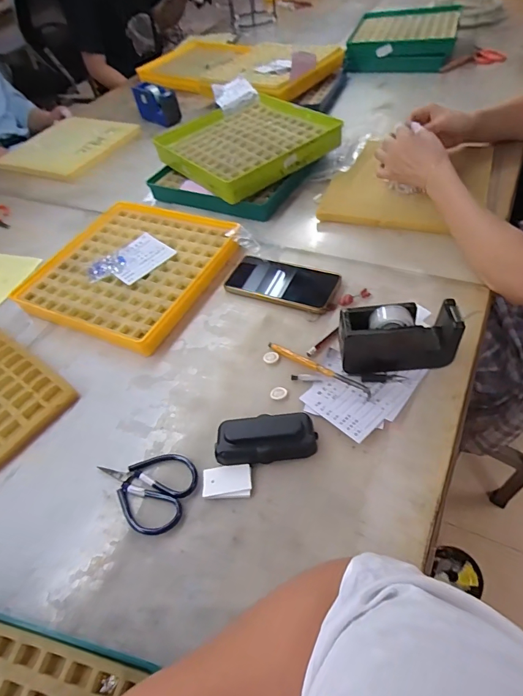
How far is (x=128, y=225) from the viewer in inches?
28.97

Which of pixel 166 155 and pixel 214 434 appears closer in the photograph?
pixel 214 434

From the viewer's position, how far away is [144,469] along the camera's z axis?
17.63 inches

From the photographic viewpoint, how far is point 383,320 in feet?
1.47

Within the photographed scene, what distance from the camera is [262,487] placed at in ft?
1.36

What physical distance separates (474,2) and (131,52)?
1.16 metres

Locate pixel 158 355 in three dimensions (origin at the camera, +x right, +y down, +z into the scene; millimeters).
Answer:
(-141, 11, 561)

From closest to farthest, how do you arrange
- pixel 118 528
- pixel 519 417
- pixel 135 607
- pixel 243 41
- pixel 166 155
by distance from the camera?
pixel 135 607 < pixel 118 528 < pixel 519 417 < pixel 166 155 < pixel 243 41

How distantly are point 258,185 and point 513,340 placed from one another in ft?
1.69

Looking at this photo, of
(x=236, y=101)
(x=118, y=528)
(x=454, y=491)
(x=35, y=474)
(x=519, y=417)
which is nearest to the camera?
(x=118, y=528)

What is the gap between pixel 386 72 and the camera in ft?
3.45

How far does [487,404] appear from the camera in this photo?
72.4 cm

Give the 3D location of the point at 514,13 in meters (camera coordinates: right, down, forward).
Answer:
(0.739, -0.977, 1.189)

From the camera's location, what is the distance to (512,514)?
1.09m

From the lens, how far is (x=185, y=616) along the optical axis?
0.35 meters

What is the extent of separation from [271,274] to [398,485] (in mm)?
357

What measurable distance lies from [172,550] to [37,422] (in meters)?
0.25

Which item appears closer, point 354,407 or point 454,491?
point 354,407

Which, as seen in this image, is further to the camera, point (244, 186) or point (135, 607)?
point (244, 186)

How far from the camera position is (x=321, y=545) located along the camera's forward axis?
0.37 meters

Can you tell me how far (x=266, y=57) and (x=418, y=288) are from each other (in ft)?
2.78

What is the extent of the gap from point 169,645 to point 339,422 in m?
0.26

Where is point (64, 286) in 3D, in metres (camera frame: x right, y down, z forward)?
(-0.308, -0.095, 0.648)
